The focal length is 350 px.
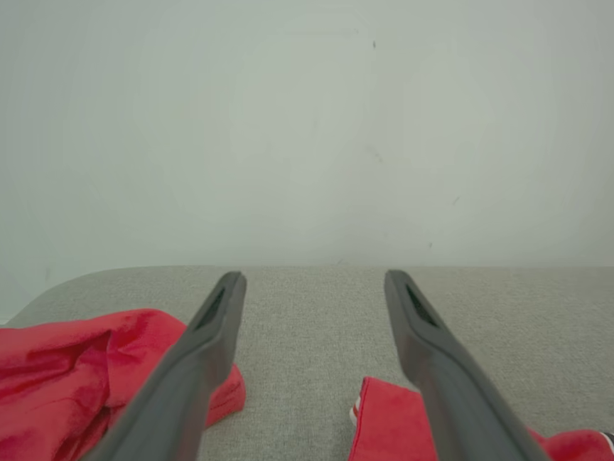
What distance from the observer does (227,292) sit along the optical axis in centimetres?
9.5

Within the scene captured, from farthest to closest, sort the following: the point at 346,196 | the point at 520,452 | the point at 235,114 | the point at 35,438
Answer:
the point at 346,196 > the point at 235,114 > the point at 35,438 > the point at 520,452

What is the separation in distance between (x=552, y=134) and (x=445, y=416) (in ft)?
2.297

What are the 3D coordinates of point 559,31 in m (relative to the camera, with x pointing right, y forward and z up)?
(0.393, 0.534, 0.309)

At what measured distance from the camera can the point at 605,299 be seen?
1.164 feet

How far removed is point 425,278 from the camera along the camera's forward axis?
39.6 centimetres

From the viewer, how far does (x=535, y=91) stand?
1.870ft

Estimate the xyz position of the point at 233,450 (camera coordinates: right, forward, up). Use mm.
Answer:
(-43, 202, -128)

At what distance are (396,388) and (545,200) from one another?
2.045ft

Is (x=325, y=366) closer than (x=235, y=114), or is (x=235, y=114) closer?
(x=325, y=366)

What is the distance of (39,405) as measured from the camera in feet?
0.591

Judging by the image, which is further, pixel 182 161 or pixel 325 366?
pixel 182 161

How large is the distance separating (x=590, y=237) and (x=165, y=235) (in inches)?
32.96

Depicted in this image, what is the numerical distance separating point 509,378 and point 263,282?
0.236 m

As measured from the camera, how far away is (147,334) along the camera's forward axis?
22.5 centimetres

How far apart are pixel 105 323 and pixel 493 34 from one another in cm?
63.0

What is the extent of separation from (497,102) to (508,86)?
28 mm

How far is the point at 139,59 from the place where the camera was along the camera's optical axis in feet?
1.716

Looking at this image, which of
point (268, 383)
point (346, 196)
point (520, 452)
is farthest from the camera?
point (346, 196)

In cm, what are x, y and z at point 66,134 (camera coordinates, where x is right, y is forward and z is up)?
(-39.4, 56.4, 15.8)

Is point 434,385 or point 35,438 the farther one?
point 35,438

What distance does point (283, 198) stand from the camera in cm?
63.0

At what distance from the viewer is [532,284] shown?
1.261ft
